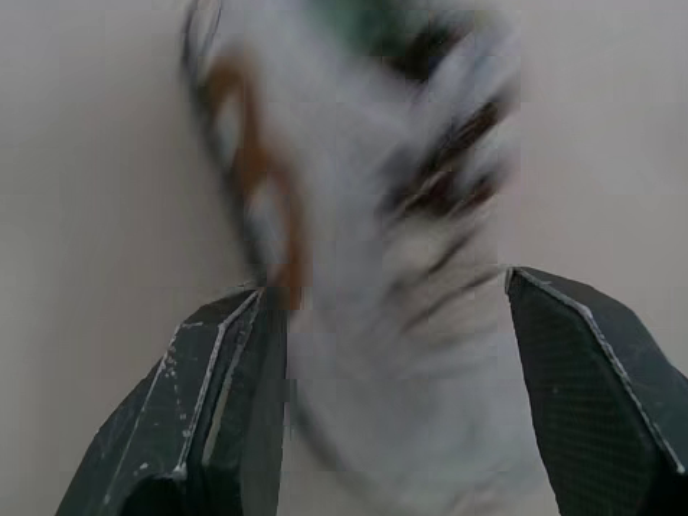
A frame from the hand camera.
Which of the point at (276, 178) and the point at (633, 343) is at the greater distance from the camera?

The point at (276, 178) lies farther out.

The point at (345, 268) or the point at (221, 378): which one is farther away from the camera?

The point at (345, 268) lies farther out.

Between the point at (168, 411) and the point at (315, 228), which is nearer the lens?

That's the point at (168, 411).

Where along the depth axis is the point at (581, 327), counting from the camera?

7.4 cm or so.

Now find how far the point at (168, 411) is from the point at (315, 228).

~7.1 cm

